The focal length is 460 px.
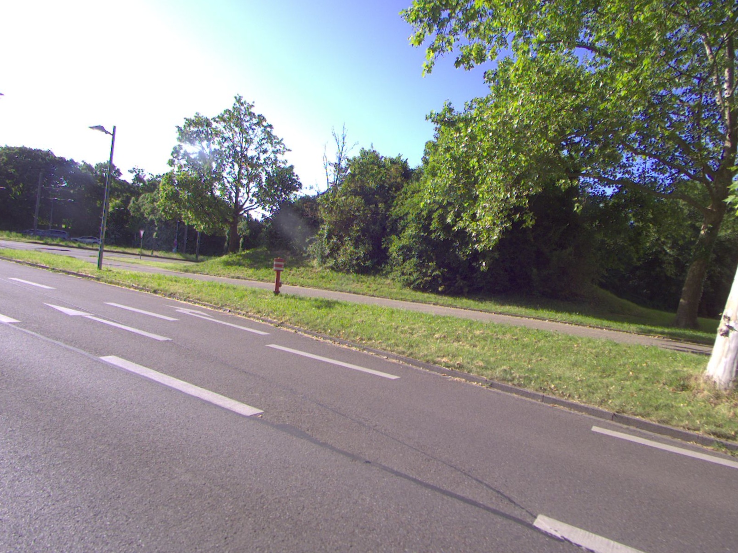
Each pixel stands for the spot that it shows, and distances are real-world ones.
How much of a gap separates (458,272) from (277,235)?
1507 centimetres

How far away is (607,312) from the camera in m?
18.2

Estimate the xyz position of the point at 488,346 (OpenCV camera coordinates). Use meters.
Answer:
(2.59, 1.45, 9.64)

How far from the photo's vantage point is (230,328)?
421 inches

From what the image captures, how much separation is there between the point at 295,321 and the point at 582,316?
437 inches

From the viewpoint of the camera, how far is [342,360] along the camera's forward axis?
27.5ft

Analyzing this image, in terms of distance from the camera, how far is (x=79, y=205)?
77.0 meters

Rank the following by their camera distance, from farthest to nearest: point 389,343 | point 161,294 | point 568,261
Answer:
point 568,261, point 161,294, point 389,343

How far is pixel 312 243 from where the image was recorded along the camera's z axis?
28.2m

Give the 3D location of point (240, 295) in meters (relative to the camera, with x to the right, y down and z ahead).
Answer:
(-4.25, 0.62, 15.44)

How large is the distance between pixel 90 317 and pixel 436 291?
43.2ft

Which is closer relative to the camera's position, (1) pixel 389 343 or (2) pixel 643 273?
(1) pixel 389 343

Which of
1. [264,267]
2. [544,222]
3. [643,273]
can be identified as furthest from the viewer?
[643,273]

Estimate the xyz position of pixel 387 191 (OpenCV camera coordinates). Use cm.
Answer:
(109, -470, 2619)

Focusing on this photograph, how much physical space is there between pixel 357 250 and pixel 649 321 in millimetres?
13847

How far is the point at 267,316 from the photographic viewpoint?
12495 mm

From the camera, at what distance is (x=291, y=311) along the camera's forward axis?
1290 centimetres

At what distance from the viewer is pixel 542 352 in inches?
363

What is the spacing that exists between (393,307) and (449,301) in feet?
12.1

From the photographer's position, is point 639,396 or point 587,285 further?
point 587,285

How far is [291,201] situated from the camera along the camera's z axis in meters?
33.0

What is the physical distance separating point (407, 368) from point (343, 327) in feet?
11.0

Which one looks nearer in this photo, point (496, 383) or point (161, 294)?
point (496, 383)
